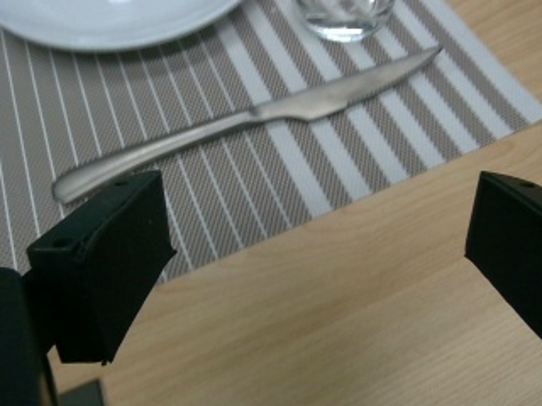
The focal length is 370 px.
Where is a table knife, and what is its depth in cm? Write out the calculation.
Pixel: (276, 110)
Opposite edges: (53, 189), (428, 65)
Size in pixels = √((428 - 53)² + (189 - 65)²) = 395 px
Actual size ≈ 22.2 cm
Distance from the camera = focal length · actual size / size in pixels = 370 · 22.2 / 395 = 20.8 cm
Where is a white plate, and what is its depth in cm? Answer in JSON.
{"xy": [99, 17], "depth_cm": 23.6}
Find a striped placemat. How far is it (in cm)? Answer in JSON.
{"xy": [22, 110], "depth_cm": 21.0}
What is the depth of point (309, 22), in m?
0.236
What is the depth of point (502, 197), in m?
0.086
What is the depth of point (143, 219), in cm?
8.6
